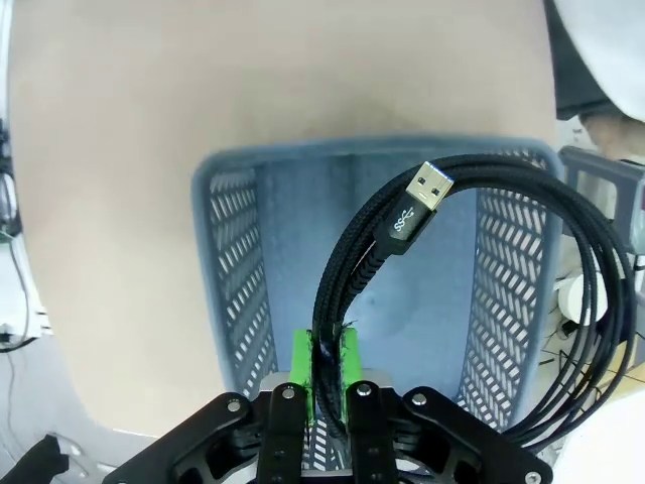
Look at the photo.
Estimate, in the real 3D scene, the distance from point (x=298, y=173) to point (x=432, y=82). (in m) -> 0.145
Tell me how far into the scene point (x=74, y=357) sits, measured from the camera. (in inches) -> 15.0
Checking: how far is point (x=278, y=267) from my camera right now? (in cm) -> 33.8
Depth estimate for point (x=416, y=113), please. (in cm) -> 29.7
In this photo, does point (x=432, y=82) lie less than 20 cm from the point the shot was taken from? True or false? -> False.
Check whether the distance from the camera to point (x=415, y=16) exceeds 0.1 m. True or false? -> True.
